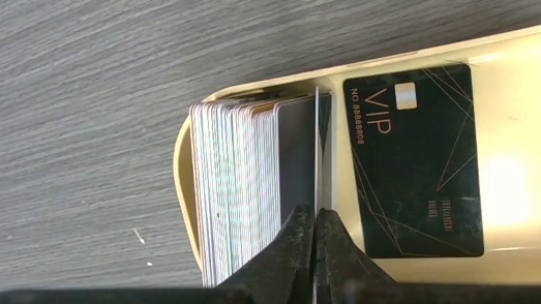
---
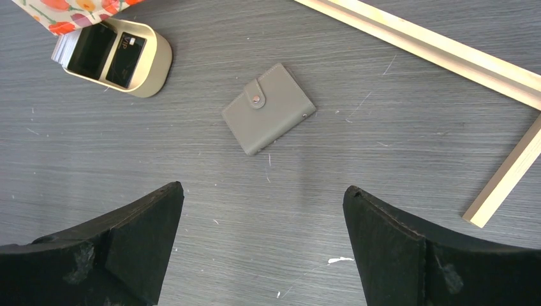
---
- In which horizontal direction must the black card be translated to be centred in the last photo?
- right
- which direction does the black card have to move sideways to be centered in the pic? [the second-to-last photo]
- left
